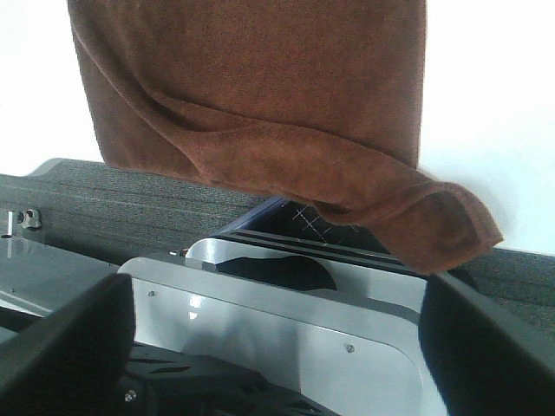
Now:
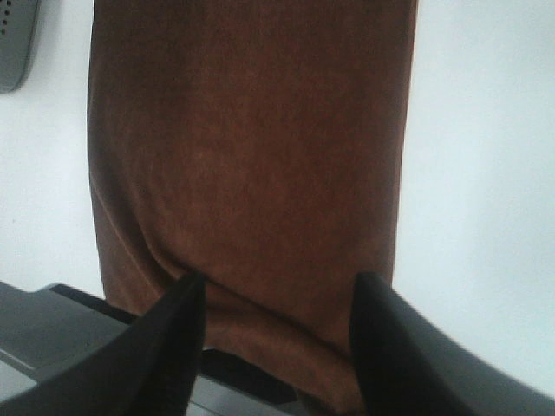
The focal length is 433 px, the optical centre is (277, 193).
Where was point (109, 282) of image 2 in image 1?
[106, 141]
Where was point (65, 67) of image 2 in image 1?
out of view
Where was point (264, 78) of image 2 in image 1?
out of view
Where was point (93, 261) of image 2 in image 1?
[87, 124]
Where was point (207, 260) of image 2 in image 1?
[209, 88]
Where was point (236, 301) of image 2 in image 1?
[246, 124]
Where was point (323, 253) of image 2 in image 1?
[339, 42]
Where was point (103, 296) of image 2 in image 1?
[102, 159]
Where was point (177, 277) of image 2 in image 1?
[178, 114]
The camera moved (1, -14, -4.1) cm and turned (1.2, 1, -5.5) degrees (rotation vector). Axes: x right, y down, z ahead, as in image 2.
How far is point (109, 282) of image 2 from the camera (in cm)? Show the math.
Match in image 1: (106, 141)
Lens distortion: small
Corrected for the turn = (106, 141) rotated by (-1.2, -1, 5.5) degrees = (103, 133)
Shift in y = 133 − 282 = -149 px
Pixels from centre = 133 − 193 = -60 px
Depth = (focal length × move down − pixels from centre × move ahead) ÷ shift = (433 × (-14) − (-60) × (-4.1)) ÷ (-149) = (-6062 − 246) ÷ (-149) = -6308 ÷ (-149) = 42.3 cm
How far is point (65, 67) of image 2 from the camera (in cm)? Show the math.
Match in image 1: out of view, so can't triangulate
Depth ≈ 45.2 cm
